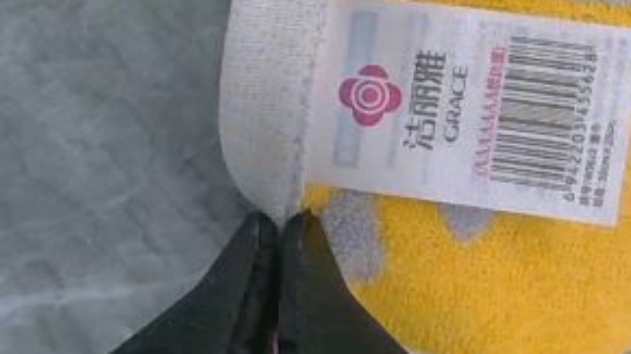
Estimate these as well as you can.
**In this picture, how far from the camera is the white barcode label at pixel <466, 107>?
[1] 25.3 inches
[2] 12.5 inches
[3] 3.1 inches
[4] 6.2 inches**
[4]

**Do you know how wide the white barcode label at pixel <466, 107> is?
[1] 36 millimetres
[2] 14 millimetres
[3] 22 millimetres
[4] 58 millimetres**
[1]

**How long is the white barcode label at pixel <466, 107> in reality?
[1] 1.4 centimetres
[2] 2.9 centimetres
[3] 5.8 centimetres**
[3]

